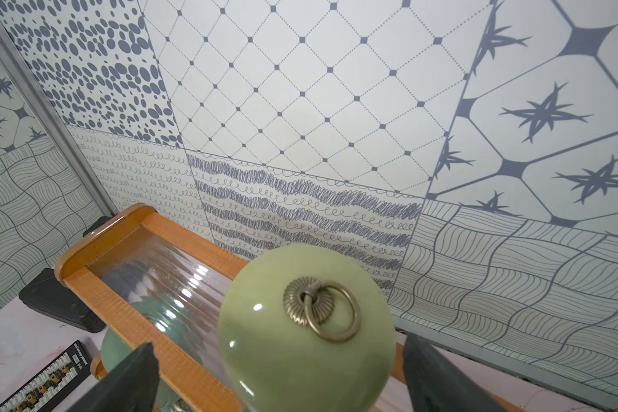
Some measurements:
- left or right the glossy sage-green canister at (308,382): right
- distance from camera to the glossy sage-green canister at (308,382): 4 in
